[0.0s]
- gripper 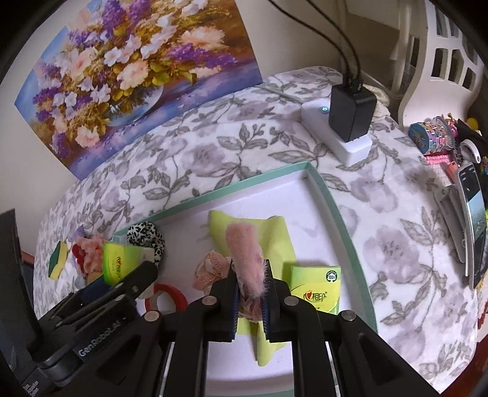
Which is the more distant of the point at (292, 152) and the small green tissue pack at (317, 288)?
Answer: That would be the point at (292, 152).
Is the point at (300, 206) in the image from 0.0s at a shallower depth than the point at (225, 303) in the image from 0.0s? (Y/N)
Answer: N
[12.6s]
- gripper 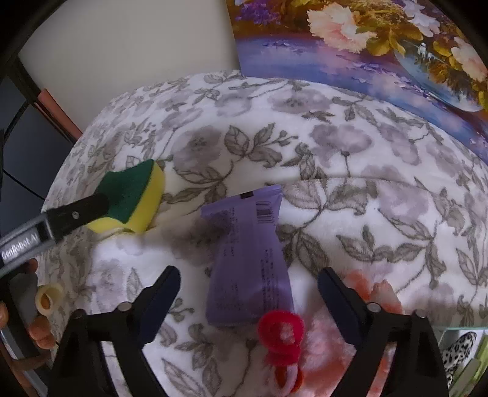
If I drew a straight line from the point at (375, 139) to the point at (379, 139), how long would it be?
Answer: Roughly 0.6cm in a straight line.
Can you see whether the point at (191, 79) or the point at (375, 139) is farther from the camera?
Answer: Farther: the point at (191, 79)
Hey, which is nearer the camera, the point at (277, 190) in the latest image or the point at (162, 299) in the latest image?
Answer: The point at (162, 299) in the latest image is closer to the camera.
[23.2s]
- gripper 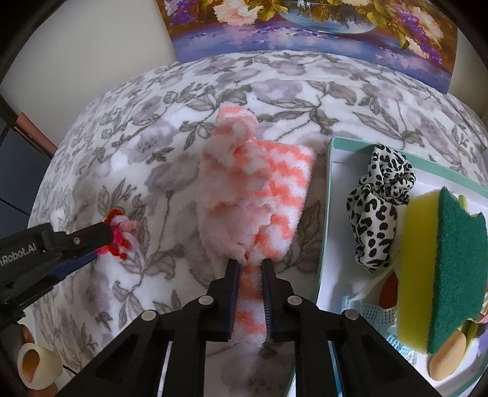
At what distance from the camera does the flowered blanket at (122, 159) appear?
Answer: It's about 19.6cm away.
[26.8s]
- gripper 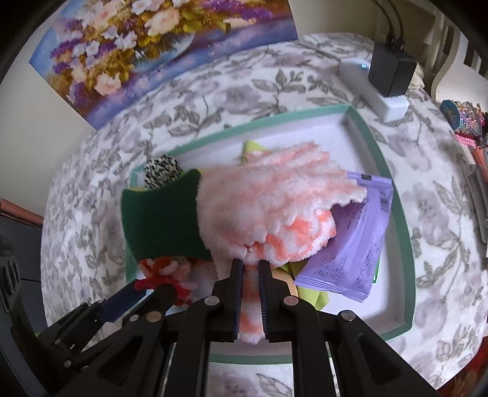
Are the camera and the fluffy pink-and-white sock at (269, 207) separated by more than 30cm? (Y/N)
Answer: N
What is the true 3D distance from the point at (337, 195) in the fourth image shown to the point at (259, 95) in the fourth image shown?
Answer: About 20.8cm.
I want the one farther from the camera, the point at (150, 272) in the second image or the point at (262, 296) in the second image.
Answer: Probably the point at (150, 272) in the second image.
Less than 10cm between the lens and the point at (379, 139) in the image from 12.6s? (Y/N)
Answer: N
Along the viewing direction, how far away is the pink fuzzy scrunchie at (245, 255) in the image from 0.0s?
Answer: I'd say 9.7cm.
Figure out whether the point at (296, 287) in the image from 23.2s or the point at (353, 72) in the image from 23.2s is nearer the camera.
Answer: The point at (296, 287) in the image from 23.2s is in front.
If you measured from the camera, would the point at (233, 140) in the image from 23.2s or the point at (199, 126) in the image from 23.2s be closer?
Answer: The point at (233, 140) in the image from 23.2s sits closer.
